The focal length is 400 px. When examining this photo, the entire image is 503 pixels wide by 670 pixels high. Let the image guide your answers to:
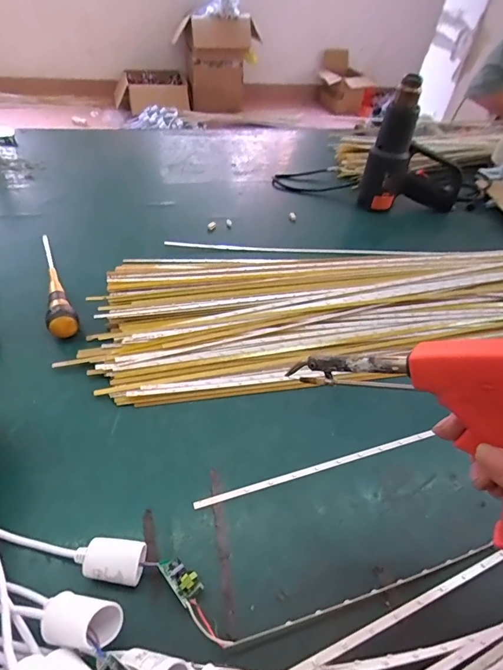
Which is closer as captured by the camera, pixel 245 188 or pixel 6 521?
pixel 6 521

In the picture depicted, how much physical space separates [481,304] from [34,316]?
60.6 centimetres

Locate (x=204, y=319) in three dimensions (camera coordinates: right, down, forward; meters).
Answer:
(-0.059, -0.020, 0.499)

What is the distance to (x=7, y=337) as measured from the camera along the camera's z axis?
50.4 cm

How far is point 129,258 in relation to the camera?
629mm

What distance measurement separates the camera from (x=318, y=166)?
123.0 centimetres

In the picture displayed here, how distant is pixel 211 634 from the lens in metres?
0.292

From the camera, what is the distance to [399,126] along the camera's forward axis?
68.0 cm

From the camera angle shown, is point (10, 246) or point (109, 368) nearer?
point (109, 368)

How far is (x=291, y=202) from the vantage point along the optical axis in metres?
0.785

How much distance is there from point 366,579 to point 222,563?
12.3 centimetres

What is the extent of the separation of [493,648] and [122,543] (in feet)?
0.944

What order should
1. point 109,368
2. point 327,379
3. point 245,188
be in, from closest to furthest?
point 327,379 → point 109,368 → point 245,188

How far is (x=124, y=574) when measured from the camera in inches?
12.22

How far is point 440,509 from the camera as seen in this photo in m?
0.376

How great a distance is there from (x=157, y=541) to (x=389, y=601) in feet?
0.658

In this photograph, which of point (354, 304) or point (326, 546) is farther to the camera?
point (354, 304)

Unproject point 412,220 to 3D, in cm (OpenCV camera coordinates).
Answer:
(32.4, -23.1, 79.8)

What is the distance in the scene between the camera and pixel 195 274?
0.535 m

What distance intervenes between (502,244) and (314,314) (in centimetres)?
45.6

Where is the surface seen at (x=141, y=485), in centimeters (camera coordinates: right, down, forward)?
(-10.3, 14.2, 37.3)

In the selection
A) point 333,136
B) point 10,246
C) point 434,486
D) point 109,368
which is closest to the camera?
point 434,486

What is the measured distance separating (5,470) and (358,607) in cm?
34.2
